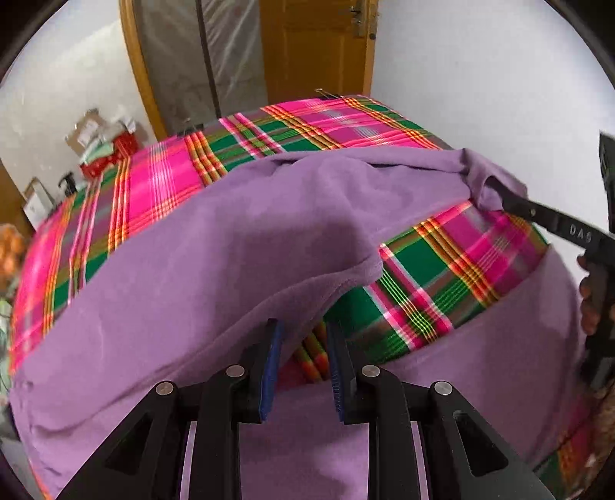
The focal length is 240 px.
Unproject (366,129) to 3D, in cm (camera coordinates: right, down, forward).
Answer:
(9.2, -20.3, 30.8)

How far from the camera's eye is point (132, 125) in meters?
0.766

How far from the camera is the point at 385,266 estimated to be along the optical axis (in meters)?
0.183

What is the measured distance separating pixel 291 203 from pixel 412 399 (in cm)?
17.4

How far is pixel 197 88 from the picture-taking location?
112.0 cm

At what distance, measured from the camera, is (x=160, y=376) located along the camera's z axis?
12.8cm

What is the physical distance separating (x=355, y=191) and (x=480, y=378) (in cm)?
18.8

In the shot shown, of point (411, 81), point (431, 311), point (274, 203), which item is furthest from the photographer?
point (411, 81)

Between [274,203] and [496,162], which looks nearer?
[274,203]

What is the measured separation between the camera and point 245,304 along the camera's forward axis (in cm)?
15.8

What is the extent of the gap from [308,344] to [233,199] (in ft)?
0.470

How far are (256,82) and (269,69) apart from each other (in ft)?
0.572

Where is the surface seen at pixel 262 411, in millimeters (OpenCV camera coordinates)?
(-14, 48, 65)

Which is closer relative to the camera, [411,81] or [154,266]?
[154,266]

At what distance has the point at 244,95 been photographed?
1.364 metres

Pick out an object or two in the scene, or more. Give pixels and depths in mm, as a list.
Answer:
- plaid tablecloth (162, 181): 248 mm
- purple garment (231, 246): 182 mm

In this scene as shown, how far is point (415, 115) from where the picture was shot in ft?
2.656

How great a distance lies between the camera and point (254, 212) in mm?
197
